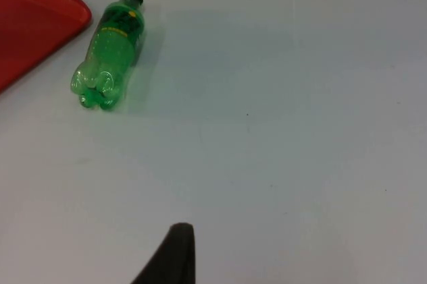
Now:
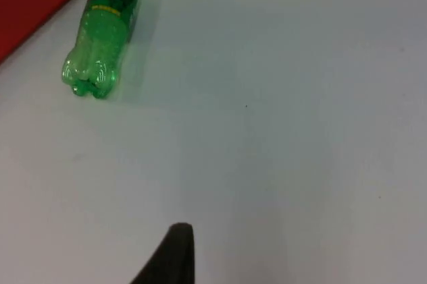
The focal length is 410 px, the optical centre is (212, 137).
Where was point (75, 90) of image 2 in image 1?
[83, 100]
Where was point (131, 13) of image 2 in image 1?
[137, 37]
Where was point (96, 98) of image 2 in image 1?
[103, 109]
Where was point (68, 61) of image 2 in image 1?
[78, 72]
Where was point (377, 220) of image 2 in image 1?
[386, 211]
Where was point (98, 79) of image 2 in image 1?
[105, 87]
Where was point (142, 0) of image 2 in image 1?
[148, 32]
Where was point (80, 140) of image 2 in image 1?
[85, 146]
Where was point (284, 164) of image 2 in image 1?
[288, 163]
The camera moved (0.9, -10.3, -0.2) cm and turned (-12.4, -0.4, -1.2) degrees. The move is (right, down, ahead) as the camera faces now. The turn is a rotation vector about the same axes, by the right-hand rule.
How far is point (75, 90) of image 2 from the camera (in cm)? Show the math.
Same point in image 1: (83, 100)
Lens distortion: small
Corrected for the turn = (83, 100) rotated by (12.4, 0.4, 1.2) degrees = (82, 5)
Shift in y = 5 - 90 = -85 px
Pixels from centre = 5 - 137 = -132 px
Depth = (focal length * move down - pixels from centre * move ahead) / shift = (410 * (-10.3) - (-132) * (-0.2)) / (-85) = (-4223 - 26.4) / (-85) = -4249.4 / (-85) = 50.0 cm
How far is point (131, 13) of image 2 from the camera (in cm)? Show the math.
Same point in image 1: (137, 37)
Lens distortion: small
Corrected for the turn = (137, 37) rotated by (12.4, 0.4, 1.2) degrees = (137, -65)
Shift in y = -65 - 13 = -78 px
Pixels from centre = -65 - 137 = -202 px
Depth = (focal length * move down - pixels from centre * move ahead) / shift = (410 * (-10.3) - (-202) * (-0.2)) / (-78) = (-4223 - 40.4) / (-78) = -4263.4 / (-78) = 54.7 cm
